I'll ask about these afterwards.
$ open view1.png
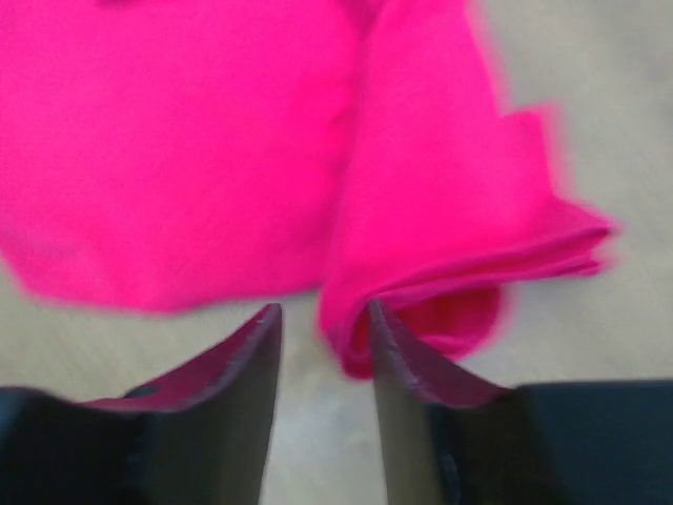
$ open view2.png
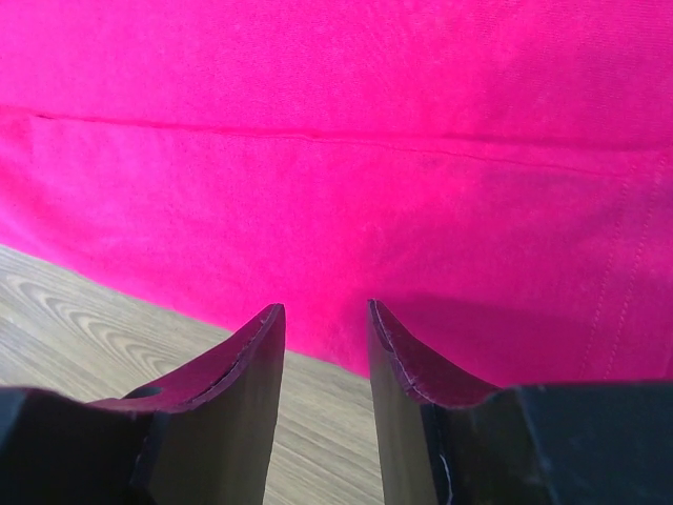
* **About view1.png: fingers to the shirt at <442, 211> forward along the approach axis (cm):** 6.4
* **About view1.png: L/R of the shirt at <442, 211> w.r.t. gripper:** right
